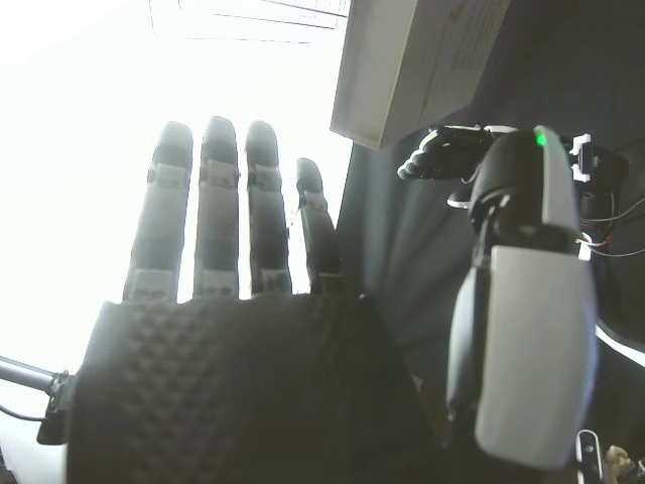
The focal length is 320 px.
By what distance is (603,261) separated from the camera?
55.2 centimetres

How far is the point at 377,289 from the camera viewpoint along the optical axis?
3.669ft

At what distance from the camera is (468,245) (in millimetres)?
826

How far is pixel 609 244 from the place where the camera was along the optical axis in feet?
1.781

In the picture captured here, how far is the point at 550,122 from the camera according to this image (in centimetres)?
63.5

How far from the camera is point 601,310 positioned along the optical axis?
0.565 m

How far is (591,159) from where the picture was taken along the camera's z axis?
0.369m
